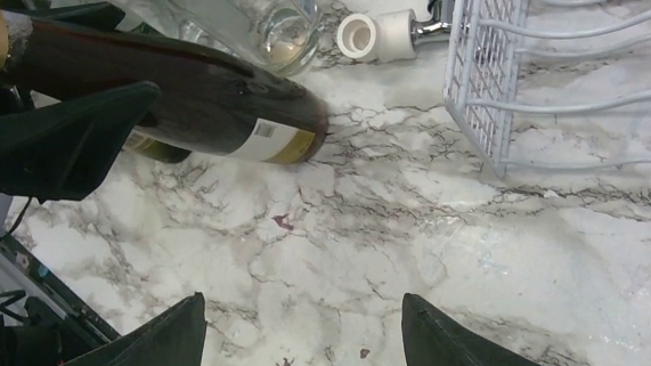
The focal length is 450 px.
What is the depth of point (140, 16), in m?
0.403
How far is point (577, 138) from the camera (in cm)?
31.3
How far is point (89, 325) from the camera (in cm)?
57.0
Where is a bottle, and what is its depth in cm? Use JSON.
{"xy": [220, 106], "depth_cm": 30.2}
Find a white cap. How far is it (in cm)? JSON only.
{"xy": [365, 39], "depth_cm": 36.3}
